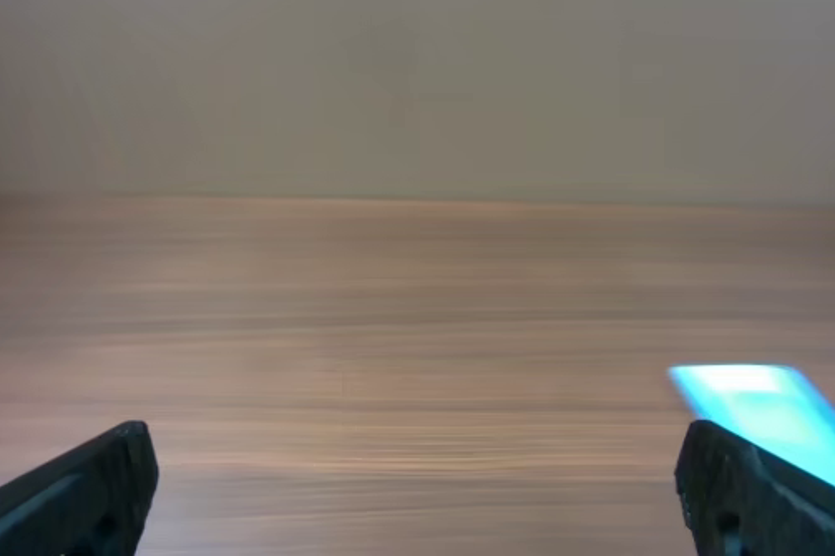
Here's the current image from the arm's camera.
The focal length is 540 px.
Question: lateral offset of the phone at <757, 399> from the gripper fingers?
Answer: right by 22 centimetres

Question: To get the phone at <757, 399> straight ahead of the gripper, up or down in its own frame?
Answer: down

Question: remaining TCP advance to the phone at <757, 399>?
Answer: 20 centimetres

